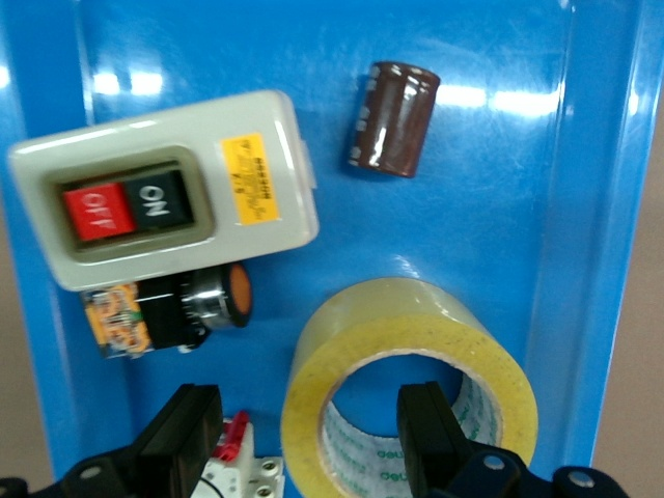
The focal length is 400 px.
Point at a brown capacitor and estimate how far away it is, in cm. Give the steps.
Pixel: (393, 118)
Edge pixels: (380, 171), (408, 64)
Apparent size = √((408 − 380)² + (171 − 64)²) = 111 px
True size ≈ 4.2 cm
Depth = focal length × true size / apparent size = 400 × 4.2 / 111 = 15.1 cm
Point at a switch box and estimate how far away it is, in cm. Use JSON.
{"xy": [167, 198], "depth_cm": 13.8}
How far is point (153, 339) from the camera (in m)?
0.176
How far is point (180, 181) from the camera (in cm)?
13.9
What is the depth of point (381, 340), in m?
0.161
